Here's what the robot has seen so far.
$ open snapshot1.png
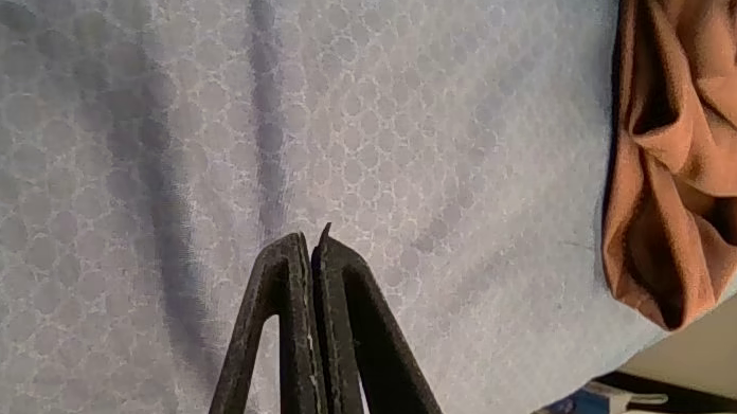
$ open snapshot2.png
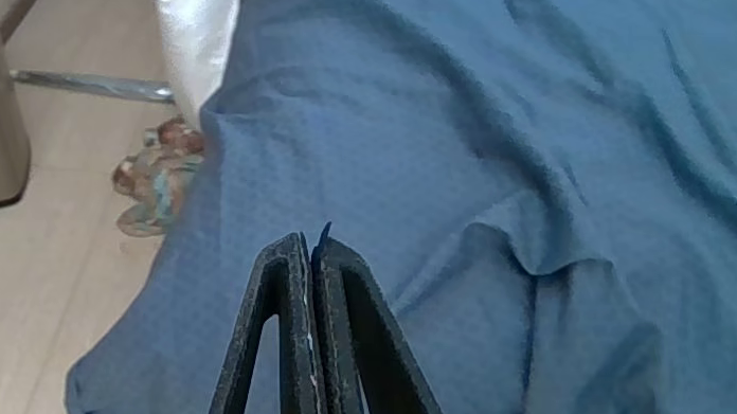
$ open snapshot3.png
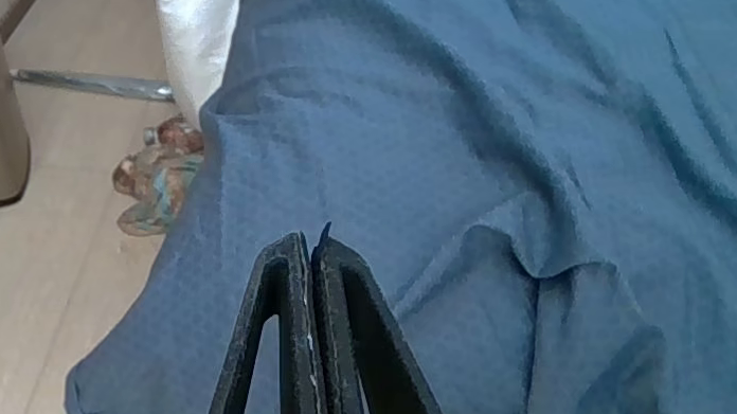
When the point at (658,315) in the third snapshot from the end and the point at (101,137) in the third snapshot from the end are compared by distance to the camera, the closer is the point at (101,137) in the third snapshot from the end.
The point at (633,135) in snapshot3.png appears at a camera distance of 41cm.
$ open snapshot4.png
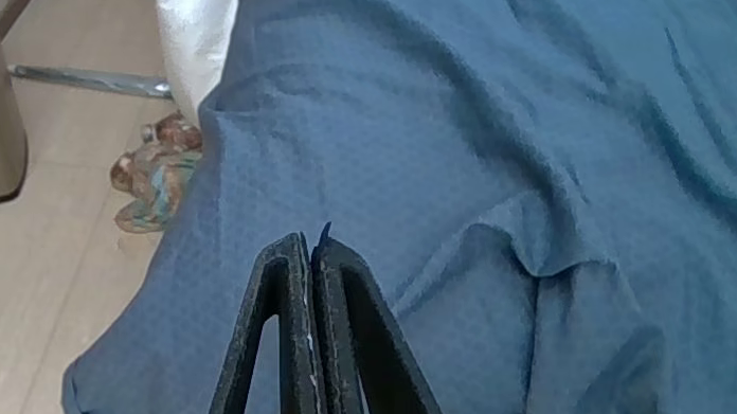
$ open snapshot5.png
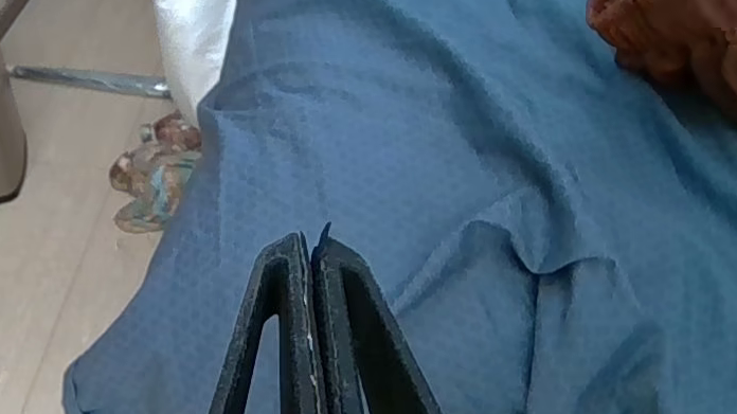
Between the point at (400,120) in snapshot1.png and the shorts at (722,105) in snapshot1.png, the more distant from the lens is the shorts at (722,105) in snapshot1.png.
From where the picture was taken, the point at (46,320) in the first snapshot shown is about 13cm away.
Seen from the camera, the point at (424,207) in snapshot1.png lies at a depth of 22cm.
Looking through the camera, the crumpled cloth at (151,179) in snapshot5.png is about 121cm away.
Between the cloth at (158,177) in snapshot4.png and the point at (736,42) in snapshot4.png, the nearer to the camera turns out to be the point at (736,42) in snapshot4.png.
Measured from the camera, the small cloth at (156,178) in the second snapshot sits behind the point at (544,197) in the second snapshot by 87cm.
